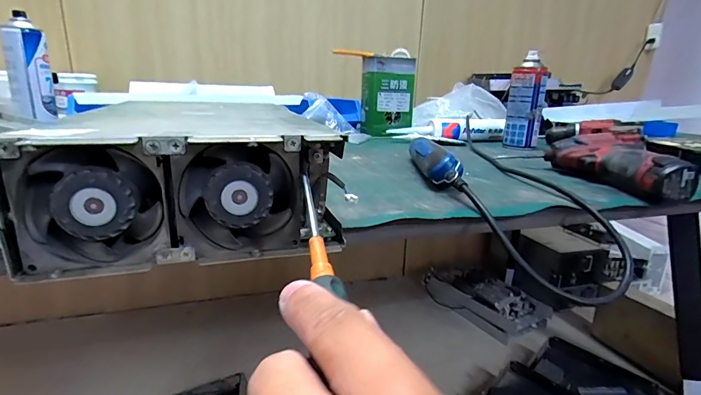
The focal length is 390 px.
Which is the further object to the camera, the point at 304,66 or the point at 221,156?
the point at 304,66

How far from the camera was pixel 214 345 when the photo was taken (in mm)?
1197

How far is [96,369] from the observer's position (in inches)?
42.71

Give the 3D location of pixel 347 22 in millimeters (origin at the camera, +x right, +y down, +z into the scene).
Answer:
(-13, -671, 1478)

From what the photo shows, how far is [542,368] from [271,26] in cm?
144.3

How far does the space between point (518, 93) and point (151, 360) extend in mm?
1210

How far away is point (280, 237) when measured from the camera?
10.73 inches

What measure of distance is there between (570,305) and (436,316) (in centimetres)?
54.8

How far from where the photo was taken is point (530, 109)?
2.442ft

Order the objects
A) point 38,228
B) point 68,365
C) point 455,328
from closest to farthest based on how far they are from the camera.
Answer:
point 38,228
point 68,365
point 455,328

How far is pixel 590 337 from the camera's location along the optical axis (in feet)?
4.620

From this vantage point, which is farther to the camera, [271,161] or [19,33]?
[19,33]

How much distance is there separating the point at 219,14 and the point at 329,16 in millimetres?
400

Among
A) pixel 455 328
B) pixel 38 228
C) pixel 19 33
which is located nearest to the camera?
pixel 38 228

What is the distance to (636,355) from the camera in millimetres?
1288

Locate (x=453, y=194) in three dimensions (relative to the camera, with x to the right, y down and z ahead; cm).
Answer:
(11.6, -0.3, 43.4)

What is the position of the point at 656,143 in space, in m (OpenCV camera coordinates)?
(0.504, -0.088, 0.635)

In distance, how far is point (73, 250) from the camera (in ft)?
0.806

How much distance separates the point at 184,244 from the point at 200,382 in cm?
103.8

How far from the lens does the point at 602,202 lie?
430mm

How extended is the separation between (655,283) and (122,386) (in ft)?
6.711

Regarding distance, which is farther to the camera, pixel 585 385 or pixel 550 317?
pixel 550 317

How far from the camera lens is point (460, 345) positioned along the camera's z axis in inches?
53.49
